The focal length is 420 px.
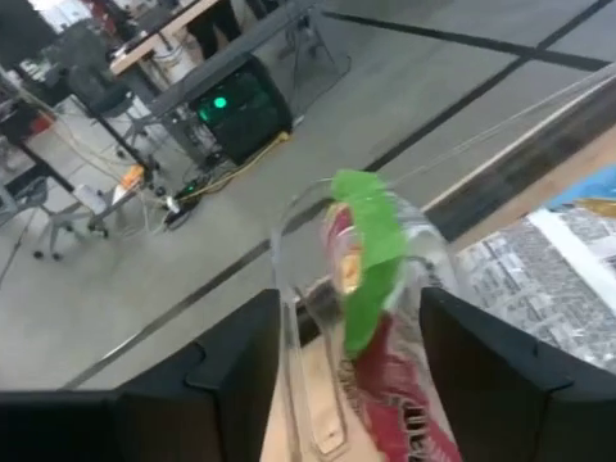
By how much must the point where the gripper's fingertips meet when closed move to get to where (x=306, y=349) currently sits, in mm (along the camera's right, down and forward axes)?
(-14, 61, 173)

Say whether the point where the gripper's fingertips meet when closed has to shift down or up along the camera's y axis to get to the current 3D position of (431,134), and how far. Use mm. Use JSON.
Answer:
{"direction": "up", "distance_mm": 492}

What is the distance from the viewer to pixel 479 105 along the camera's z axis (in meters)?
1.97

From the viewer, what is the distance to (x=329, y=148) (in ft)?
8.04

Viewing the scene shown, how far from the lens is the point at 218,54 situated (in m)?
2.72

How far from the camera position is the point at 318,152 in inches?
97.66

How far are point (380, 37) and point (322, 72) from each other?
51.4cm

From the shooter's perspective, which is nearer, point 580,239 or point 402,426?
point 402,426

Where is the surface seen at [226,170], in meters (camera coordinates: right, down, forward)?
(-0.574, -0.431, 2.962)

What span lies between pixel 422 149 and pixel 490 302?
1.90 m

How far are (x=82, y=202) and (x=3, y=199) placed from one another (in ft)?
2.16

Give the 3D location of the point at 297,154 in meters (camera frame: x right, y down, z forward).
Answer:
(-0.065, -0.476, 2.603)

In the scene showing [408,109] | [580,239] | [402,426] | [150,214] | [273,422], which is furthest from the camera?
[150,214]

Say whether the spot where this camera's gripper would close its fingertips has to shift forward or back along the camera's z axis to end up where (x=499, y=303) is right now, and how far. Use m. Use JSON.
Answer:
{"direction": "forward", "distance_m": 0.069}

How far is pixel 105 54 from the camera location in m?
2.92

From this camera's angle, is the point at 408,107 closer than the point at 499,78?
No

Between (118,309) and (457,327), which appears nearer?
(457,327)

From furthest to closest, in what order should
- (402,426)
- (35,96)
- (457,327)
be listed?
(35,96), (402,426), (457,327)

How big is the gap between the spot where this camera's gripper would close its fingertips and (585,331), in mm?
102

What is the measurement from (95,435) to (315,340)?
257mm

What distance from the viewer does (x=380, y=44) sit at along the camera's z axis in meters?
3.12

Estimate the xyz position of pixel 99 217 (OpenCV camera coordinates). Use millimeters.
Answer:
(-1671, -108, 3363)

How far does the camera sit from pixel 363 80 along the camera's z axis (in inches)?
112.08

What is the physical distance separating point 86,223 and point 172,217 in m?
1.15

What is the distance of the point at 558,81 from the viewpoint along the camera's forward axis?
179.8 cm

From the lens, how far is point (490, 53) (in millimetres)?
2234

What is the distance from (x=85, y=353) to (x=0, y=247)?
3117mm
